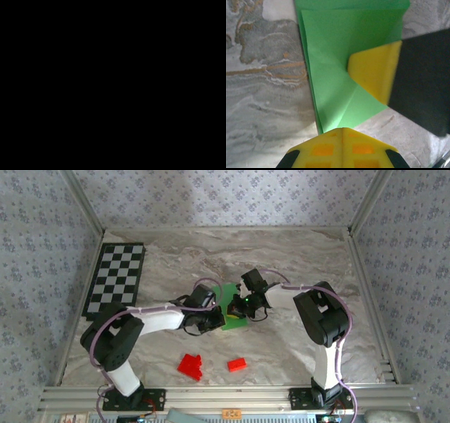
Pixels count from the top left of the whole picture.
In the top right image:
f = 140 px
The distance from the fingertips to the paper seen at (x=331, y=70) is 2in.
